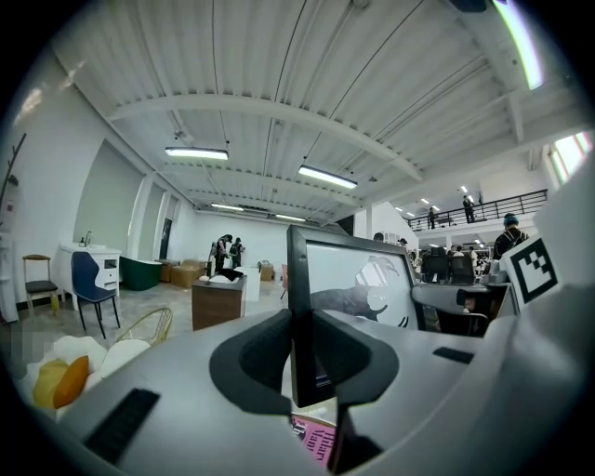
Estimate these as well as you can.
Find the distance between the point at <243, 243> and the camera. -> around 4.76 m
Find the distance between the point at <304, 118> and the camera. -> around 1.24 m
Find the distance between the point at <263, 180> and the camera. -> around 2.93 m
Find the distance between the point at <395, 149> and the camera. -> around 1.54 m
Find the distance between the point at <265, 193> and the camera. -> around 3.82 m
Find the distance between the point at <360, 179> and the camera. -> around 2.55 m
